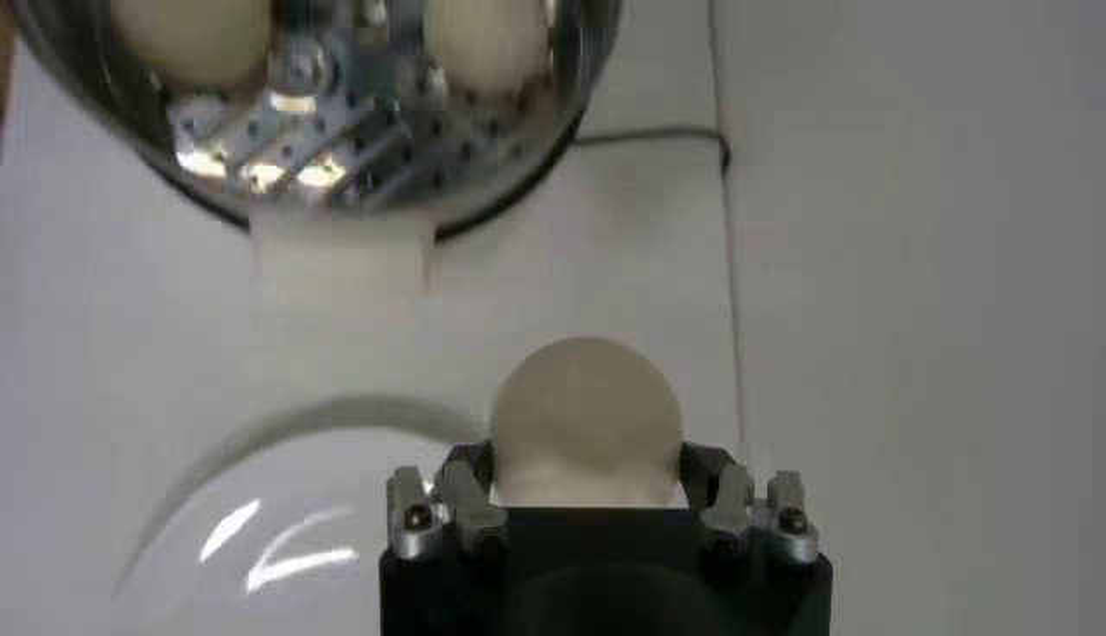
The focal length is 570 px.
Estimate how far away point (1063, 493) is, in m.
0.575
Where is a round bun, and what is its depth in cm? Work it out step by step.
Location: (588, 420)
Edge pixels: (493, 422), (681, 422)
Apparent size = 681 - 493 = 188 px
True size ≈ 7.2 cm
Distance from the camera = focal length · true size / apparent size = 570 · 7.2 / 188 = 21.8 cm
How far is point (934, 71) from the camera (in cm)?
62.4
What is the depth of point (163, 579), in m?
0.392
